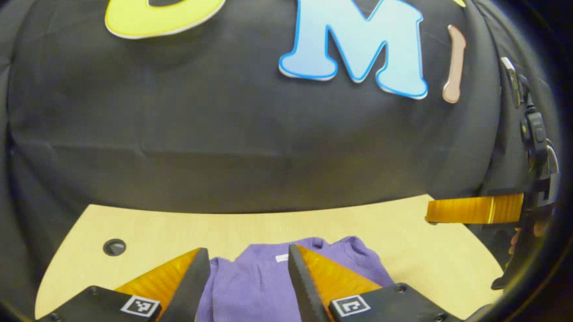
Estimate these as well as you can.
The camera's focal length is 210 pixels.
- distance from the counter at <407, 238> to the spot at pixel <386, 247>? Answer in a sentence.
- The real-world distance between the counter at <407, 238> and the spot at pixel <386, 247> is approximately 9.0 cm.
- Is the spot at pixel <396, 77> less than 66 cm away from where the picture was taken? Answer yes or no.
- yes
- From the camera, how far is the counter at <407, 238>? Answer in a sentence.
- The z-distance from the camera to the counter at <407, 238> is 47.6 cm.
